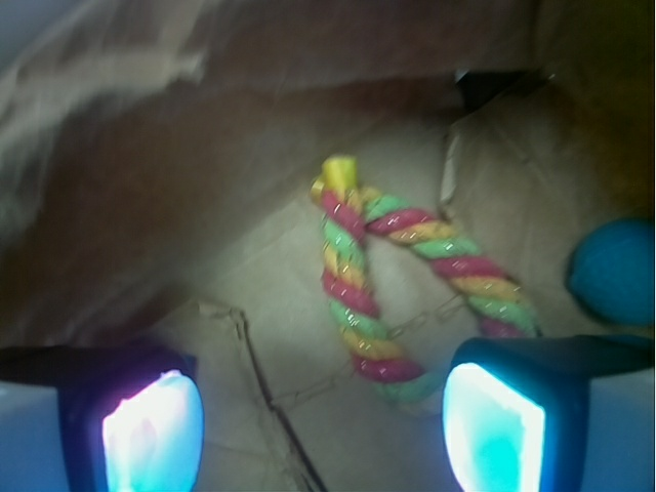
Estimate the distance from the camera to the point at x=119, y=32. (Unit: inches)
3 in

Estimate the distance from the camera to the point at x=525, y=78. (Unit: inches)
5 in

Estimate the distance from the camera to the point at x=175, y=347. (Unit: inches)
6 in

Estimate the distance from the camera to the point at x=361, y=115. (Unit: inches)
6 in

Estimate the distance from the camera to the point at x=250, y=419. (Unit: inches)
5 in

